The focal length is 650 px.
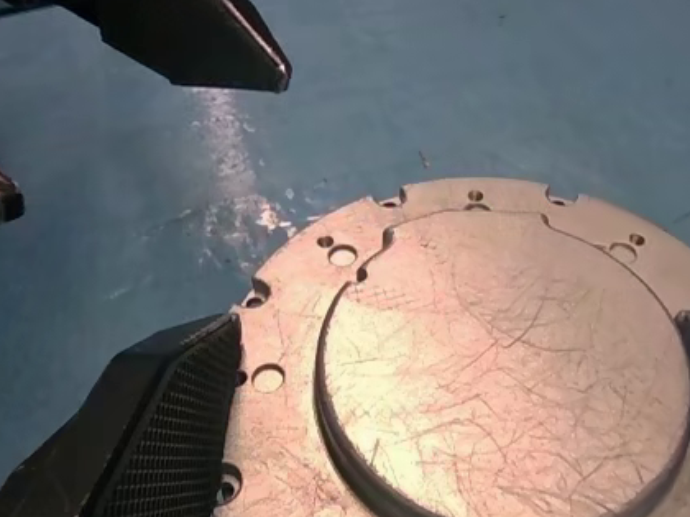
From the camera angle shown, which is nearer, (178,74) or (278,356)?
(278,356)

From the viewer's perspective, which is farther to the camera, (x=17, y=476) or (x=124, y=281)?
(x=124, y=281)

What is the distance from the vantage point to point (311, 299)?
106 mm

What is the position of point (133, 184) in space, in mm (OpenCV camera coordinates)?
(-61, -22, 192)

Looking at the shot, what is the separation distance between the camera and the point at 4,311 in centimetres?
16.7

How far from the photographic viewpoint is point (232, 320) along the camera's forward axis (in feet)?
0.322

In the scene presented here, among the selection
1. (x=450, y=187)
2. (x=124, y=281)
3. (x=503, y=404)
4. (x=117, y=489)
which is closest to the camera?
(x=117, y=489)

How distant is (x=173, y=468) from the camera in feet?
0.247

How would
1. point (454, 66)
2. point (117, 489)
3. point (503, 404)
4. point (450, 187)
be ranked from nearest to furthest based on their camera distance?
point (117, 489), point (503, 404), point (450, 187), point (454, 66)

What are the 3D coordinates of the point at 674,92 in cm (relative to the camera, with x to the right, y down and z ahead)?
(11.1, -5.6, 20.6)

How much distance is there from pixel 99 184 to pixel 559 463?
0.157m

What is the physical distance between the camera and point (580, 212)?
0.116 m

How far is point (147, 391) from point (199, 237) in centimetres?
10.8

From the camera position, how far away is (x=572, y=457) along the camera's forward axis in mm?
81

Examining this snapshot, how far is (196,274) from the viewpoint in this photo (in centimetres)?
16.9

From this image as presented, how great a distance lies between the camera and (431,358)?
93 mm

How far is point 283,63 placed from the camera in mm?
127

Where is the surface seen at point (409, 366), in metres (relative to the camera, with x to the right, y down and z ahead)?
(0.010, 0.016, 0.092)

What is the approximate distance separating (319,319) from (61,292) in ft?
0.309

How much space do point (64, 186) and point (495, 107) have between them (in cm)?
13.6

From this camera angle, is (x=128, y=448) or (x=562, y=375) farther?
(x=562, y=375)
